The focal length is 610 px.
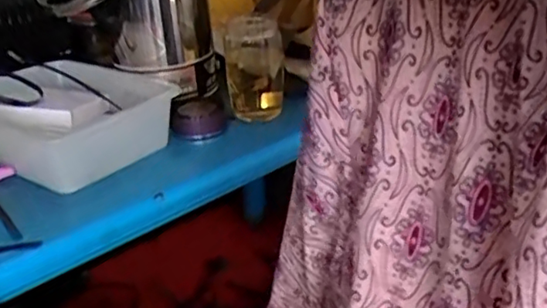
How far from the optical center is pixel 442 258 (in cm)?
20.9

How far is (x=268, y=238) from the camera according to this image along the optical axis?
1524 mm

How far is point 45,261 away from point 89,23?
47.3 centimetres

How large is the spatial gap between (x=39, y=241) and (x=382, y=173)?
18.57 inches

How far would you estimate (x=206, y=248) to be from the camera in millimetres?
1401

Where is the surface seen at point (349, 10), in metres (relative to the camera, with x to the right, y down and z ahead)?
(0.028, -0.053, 0.227)

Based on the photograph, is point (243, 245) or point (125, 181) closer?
point (125, 181)

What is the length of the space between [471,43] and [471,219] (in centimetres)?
5.6

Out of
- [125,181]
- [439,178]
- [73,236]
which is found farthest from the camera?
[125,181]

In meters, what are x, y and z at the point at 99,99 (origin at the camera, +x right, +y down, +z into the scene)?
(-0.239, -0.075, 0.839)

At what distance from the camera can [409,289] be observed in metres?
0.22

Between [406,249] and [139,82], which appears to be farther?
[139,82]

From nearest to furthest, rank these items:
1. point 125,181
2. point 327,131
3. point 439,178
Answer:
point 439,178
point 327,131
point 125,181

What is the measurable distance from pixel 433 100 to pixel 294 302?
14.9cm

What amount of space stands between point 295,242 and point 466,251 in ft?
0.39

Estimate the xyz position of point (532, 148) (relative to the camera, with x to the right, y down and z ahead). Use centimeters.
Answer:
(7.4, -0.2, 17.6)

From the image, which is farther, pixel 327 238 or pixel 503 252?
pixel 327 238

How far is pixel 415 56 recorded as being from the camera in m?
0.21

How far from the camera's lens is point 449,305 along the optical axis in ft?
0.65

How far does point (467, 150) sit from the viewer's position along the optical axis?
0.646ft

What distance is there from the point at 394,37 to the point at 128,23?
694mm

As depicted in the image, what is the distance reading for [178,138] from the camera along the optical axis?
2.638 feet

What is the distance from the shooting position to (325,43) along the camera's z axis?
233mm
